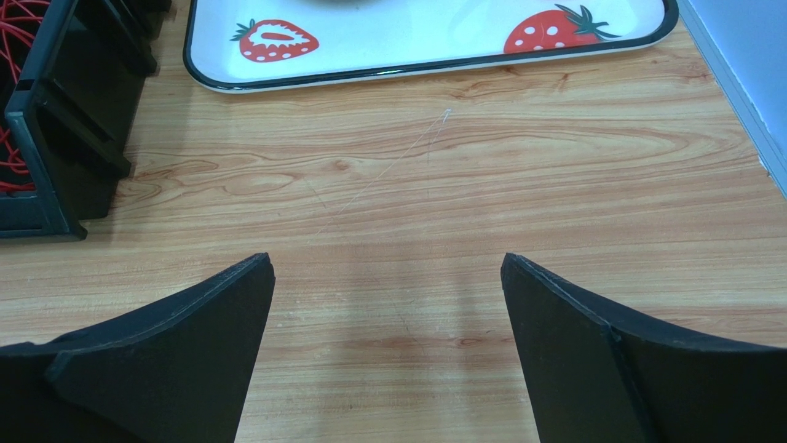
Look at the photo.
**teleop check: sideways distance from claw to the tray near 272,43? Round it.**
0.09 meters to the left

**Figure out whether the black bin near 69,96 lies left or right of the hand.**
left

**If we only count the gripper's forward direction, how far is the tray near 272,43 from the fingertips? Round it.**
~0.21 meters

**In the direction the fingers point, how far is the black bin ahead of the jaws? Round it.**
~0.09 meters

